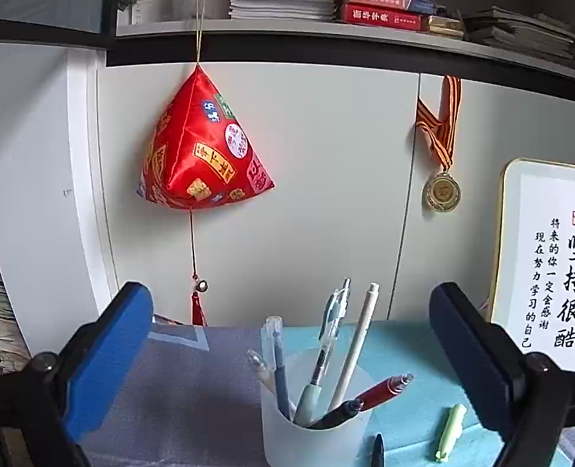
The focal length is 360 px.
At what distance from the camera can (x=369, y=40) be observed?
499mm

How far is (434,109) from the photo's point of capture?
52.8 cm

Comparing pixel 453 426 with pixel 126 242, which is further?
pixel 126 242

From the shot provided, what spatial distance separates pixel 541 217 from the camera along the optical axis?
30.2cm

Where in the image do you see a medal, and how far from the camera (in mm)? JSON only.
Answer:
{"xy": [441, 189], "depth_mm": 572}

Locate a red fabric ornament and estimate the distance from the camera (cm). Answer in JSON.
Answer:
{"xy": [202, 150], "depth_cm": 41.0}

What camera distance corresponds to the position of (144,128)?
0.519 m

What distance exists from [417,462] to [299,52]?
545 mm

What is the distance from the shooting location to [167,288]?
63.7 centimetres

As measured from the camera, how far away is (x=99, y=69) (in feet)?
1.568

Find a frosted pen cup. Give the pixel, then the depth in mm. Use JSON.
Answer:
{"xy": [313, 433], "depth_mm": 190}

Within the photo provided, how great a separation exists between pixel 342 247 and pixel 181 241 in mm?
275

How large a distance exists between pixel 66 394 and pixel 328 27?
0.563 meters

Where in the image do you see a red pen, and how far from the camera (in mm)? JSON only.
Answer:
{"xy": [384, 391], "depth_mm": 176}

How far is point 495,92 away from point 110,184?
0.685 metres

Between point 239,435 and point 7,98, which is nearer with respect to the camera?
point 239,435

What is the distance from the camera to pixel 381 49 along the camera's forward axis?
0.507 meters

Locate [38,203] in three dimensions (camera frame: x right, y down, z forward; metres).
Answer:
(-0.415, -0.036, 0.496)

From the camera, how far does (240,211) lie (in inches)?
22.85

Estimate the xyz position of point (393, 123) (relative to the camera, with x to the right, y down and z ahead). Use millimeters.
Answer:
(168, -172, 536)

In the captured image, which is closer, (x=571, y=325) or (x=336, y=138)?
(x=571, y=325)
